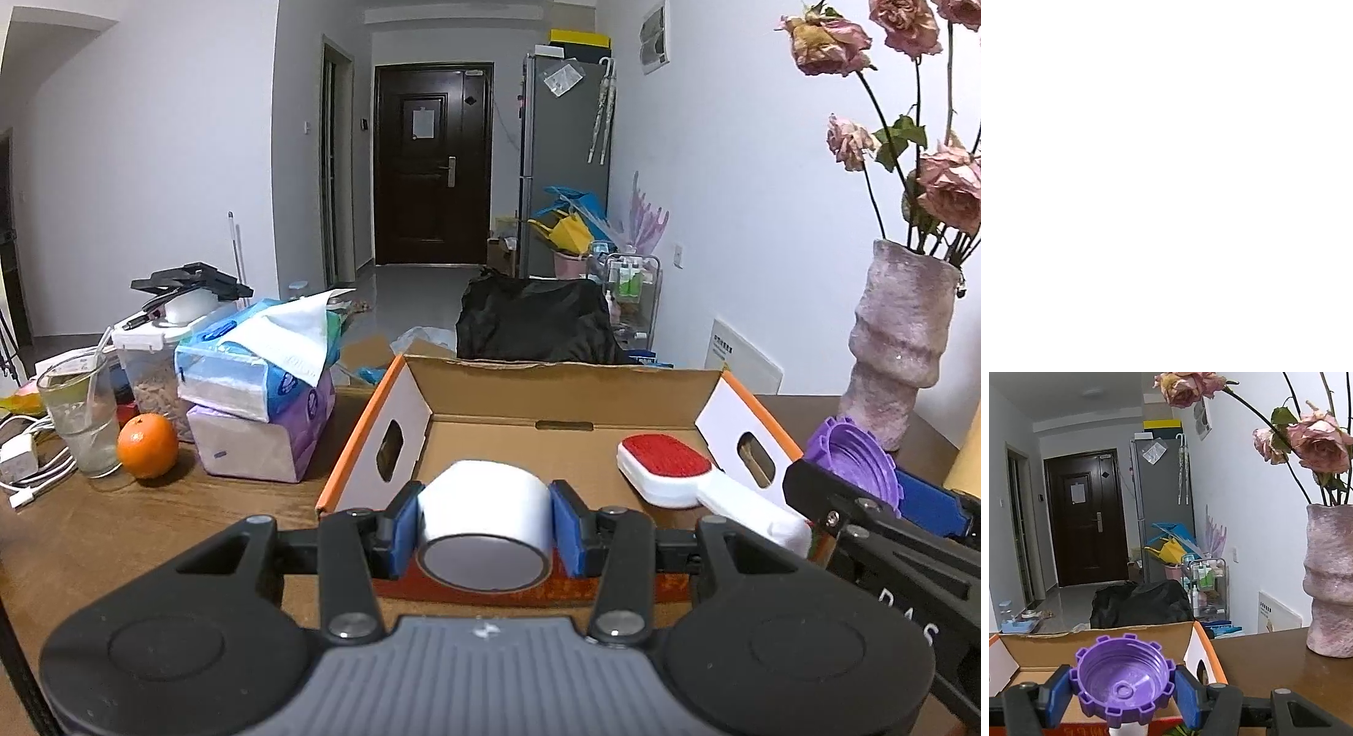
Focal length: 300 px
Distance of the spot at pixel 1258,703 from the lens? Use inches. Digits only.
3.6

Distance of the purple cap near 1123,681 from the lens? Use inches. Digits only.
5.2

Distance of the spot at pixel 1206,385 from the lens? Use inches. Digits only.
11.3

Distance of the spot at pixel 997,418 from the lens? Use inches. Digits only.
105.4

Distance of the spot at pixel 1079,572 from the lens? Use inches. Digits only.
176.3

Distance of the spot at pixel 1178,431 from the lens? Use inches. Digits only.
113.8

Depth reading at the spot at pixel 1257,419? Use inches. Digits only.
48.4

